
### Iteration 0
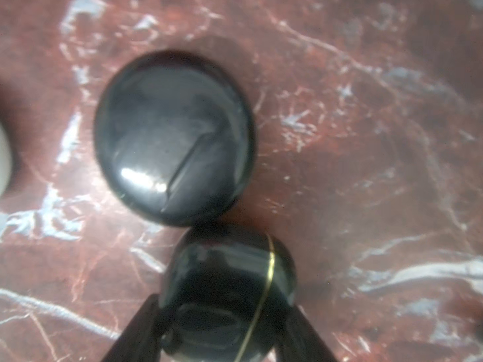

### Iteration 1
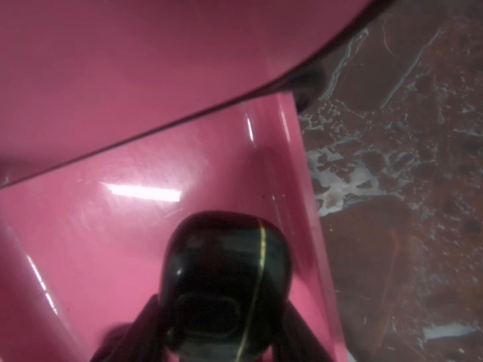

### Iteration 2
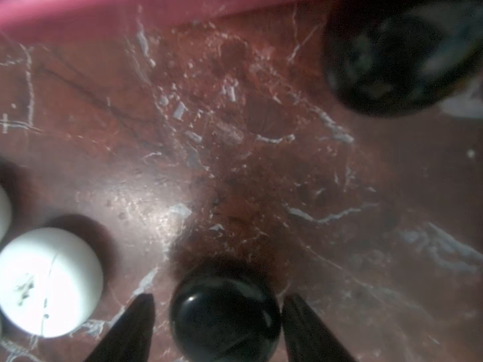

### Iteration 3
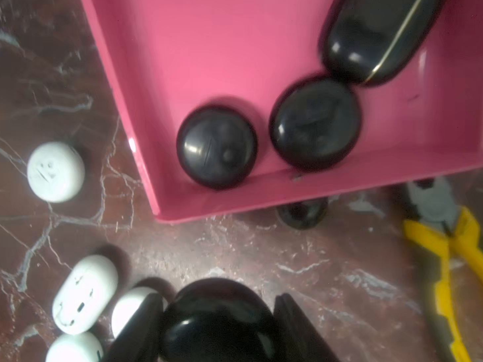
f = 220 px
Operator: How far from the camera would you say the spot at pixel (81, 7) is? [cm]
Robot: 18.8 cm
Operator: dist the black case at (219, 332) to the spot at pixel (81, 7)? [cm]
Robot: 26.8 cm
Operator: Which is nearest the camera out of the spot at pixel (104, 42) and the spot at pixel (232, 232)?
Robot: the spot at pixel (104, 42)
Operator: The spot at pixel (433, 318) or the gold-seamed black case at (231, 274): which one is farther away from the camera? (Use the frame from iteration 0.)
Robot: the spot at pixel (433, 318)
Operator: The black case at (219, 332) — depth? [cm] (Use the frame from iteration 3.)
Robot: 8.1 cm
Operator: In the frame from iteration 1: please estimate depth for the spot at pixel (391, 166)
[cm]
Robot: 18.0 cm
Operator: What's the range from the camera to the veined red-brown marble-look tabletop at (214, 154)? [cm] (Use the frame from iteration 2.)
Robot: 9.9 cm
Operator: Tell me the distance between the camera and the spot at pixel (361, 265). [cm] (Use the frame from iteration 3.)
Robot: 17.8 cm
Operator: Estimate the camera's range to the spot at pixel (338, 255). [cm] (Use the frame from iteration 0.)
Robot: 9.6 cm
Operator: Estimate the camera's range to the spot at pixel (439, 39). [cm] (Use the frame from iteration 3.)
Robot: 12.6 cm
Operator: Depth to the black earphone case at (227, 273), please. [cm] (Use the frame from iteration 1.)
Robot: 6.9 cm
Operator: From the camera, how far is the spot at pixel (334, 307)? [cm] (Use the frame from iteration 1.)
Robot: 10.1 cm
